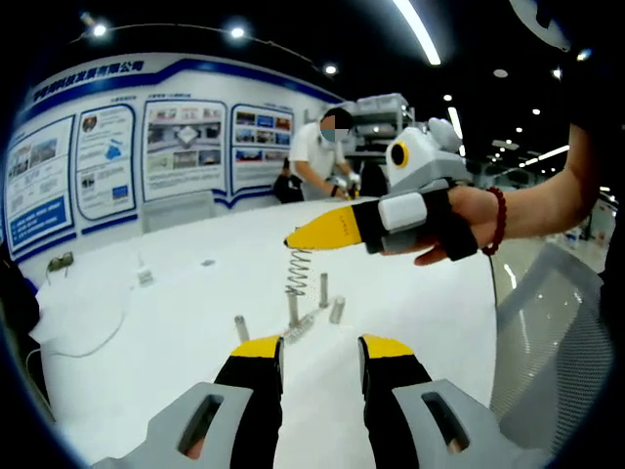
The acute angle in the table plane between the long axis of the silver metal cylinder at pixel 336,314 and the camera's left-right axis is 73 degrees.
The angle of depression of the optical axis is 17 degrees.
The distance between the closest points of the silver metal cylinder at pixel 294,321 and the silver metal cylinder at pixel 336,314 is 45 millimetres.
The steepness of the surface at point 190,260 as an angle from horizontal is 0 degrees.
